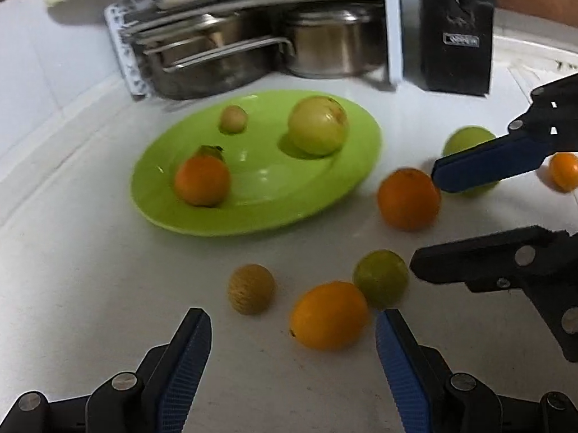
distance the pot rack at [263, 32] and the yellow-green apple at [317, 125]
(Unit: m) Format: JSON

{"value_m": 0.265}

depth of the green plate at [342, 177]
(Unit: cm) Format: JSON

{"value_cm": 24.3}

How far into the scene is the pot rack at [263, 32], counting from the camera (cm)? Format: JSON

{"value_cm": 42.6}

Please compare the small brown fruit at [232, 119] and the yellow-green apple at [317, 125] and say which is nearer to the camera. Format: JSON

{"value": "yellow-green apple"}

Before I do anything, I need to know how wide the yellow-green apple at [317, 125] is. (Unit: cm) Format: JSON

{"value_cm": 4.8}

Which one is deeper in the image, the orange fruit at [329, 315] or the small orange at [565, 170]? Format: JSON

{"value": "small orange"}

